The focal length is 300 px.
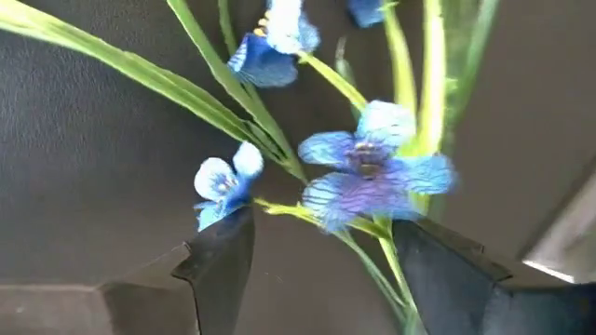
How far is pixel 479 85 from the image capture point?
0.476ft

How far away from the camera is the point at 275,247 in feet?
0.461

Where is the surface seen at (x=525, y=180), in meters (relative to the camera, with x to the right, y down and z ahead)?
(0.144, 0.006, 0.190)

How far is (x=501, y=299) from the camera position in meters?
0.056

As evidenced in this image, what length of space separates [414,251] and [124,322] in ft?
0.248

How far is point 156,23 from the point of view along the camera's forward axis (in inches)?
3.61

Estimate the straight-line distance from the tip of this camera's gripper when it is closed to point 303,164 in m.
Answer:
0.029

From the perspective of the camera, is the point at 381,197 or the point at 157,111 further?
the point at 157,111

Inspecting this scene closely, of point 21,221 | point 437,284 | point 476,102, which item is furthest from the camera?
point 476,102

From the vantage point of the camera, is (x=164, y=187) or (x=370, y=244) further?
(x=370, y=244)

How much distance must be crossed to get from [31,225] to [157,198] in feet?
0.131

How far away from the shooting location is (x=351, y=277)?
0.167 metres

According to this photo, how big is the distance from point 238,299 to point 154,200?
52mm

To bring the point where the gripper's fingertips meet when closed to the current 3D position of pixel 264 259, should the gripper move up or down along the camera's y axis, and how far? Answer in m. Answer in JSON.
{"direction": "down", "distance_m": 0.023}

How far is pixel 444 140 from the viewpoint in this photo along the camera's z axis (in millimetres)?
151

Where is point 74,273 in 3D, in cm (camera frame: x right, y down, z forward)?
(-8.4, 3.9, 11.2)

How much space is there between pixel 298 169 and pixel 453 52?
8.6 centimetres

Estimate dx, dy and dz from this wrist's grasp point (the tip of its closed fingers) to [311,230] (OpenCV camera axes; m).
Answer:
(-0.005, 0.010, 0.035)

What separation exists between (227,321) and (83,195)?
2.70 inches

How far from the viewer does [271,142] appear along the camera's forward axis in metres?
0.116

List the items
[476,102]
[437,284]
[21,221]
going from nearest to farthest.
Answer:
[437,284]
[21,221]
[476,102]

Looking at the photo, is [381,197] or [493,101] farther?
[493,101]

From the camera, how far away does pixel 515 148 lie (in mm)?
174

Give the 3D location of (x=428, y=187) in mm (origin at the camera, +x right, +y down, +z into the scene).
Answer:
(34, 5, 80)

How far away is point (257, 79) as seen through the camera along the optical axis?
0.315 feet

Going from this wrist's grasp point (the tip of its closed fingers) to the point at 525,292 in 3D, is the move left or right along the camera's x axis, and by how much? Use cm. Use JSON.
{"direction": "right", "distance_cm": 2.9}
